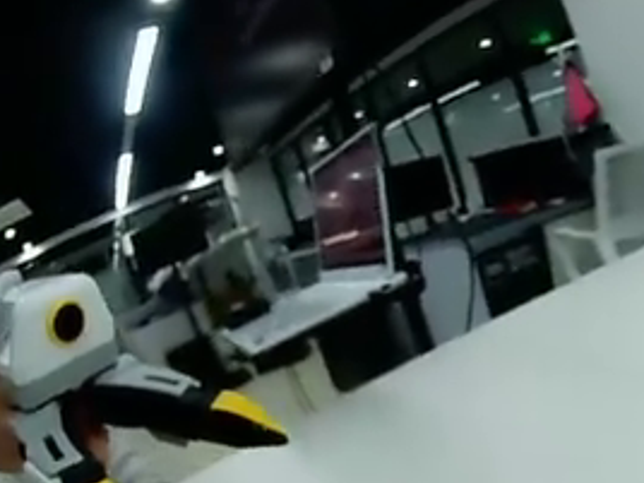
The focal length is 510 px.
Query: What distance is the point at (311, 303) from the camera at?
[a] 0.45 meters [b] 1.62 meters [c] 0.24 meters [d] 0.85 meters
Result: d
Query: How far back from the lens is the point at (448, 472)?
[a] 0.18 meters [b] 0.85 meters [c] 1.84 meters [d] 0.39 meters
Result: d
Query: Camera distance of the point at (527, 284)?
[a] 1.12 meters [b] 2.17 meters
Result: b
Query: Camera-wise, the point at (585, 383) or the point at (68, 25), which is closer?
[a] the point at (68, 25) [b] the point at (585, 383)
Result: b
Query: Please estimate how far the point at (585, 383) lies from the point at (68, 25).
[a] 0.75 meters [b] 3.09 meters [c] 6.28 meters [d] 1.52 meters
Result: b
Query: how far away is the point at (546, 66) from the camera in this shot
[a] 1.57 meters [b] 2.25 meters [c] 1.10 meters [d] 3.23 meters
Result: d
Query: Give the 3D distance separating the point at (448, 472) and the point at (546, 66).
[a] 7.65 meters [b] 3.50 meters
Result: b
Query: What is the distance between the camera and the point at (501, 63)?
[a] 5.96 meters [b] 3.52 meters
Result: b
